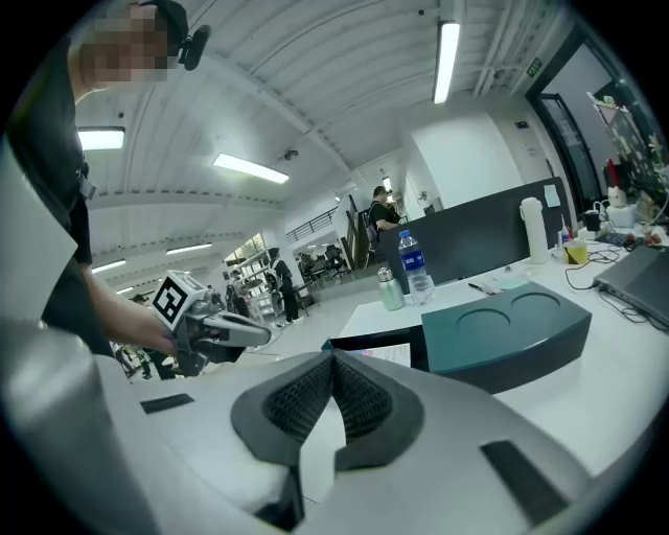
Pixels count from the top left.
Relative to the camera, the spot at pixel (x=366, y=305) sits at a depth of 0.62 m.
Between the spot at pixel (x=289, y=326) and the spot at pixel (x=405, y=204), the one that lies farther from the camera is the spot at pixel (x=405, y=204).
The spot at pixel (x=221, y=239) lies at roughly 3.56 m from the camera.
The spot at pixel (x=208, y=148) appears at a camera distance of 1.36 m.
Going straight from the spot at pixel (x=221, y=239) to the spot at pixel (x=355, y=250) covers 3.78 m.
